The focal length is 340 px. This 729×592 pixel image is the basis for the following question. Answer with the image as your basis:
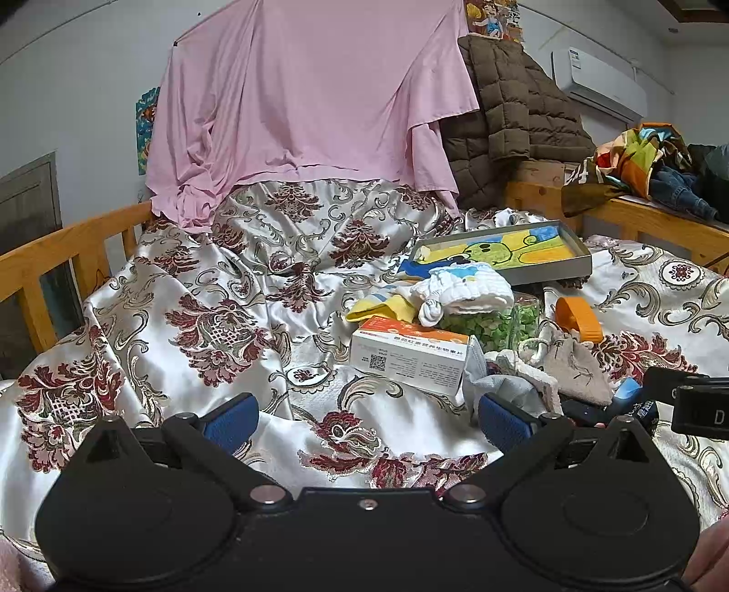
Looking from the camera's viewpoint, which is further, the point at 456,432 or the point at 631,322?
the point at 631,322

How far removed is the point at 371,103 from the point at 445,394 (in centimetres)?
122.7

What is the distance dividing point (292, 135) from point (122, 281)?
82.6 cm

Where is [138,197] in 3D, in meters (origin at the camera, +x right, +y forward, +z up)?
(-0.949, 1.110, 0.484)

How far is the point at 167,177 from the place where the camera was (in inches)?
41.15

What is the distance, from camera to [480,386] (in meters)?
0.26

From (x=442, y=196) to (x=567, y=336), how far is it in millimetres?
753

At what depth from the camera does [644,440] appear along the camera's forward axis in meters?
0.07

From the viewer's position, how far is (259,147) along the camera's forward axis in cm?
112.0

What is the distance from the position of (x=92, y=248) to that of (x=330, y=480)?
65.8 centimetres

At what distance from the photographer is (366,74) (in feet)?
3.65

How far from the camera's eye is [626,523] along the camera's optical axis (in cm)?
4.0

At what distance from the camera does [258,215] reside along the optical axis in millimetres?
853

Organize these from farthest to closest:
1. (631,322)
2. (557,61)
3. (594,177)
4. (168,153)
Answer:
(557,61), (168,153), (594,177), (631,322)

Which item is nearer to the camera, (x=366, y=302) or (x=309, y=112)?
(x=366, y=302)

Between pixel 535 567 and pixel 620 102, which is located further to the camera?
pixel 620 102

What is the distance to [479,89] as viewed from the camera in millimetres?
886

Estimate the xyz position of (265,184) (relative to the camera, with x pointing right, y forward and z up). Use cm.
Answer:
(-31.3, 94.2, 39.5)

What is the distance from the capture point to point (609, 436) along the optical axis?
0.07 metres

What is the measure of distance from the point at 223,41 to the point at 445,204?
43.47 inches

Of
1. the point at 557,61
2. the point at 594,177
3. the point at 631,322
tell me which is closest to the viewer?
the point at 631,322

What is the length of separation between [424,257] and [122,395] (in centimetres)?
67.1

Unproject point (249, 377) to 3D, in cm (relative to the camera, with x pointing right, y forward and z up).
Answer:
(-12.6, 34.0, -6.5)
